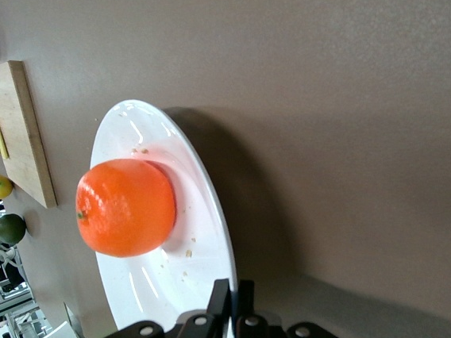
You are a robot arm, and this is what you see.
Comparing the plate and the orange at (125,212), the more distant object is the plate.
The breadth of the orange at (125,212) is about 64 mm.
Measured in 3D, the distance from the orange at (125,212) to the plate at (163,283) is 99 mm.
